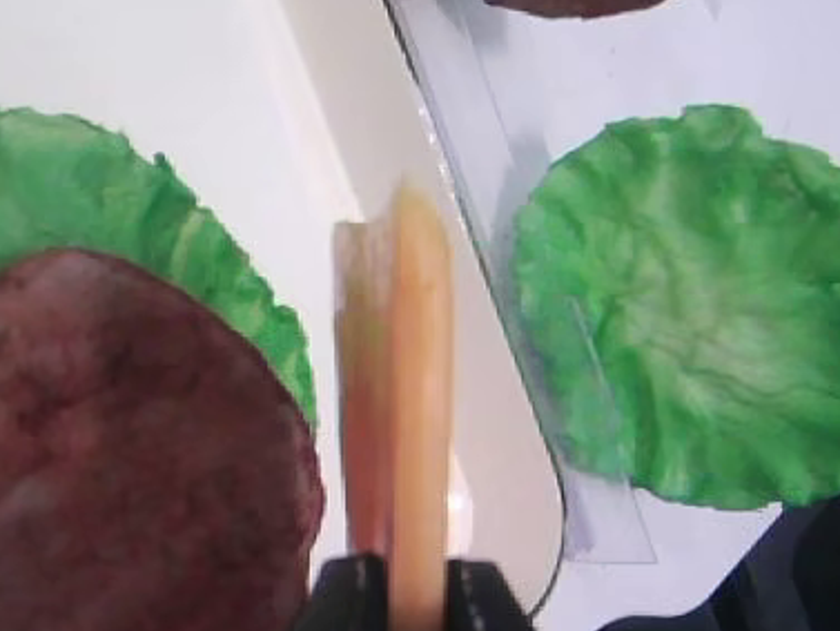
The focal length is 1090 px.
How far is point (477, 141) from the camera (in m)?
0.312
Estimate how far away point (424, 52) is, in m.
0.298
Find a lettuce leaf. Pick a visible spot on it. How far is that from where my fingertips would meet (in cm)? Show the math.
Where the fingertips would meet: pixel (412, 606), depth ≈ 12.1 cm
Lettuce leaf: pixel (729, 295), depth ≈ 29.3 cm
Ahead = object depth − fingertip depth = 29.3 − 12.1 = 17.2 cm
Right of the fingertips ≈ 8.6 cm
Down from the fingertips ≈ -4.4 cm
Total distance = √(ahead² + right² + down²) = √(17.2² + 8.6² + (-4.4)²) = 19.7 cm
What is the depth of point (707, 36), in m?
0.406
